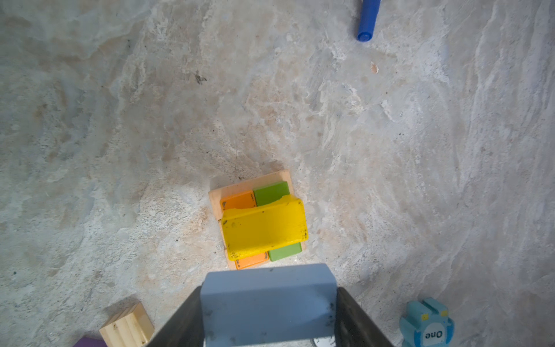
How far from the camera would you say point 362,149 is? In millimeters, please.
206 millimeters.
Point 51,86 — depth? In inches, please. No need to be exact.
Around 6 inches.
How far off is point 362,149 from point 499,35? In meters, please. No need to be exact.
That's roughly 0.21 meters.
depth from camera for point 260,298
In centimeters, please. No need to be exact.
It's about 9 centimeters away.
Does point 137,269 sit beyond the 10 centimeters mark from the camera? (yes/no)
Yes
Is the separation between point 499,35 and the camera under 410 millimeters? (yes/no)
Yes
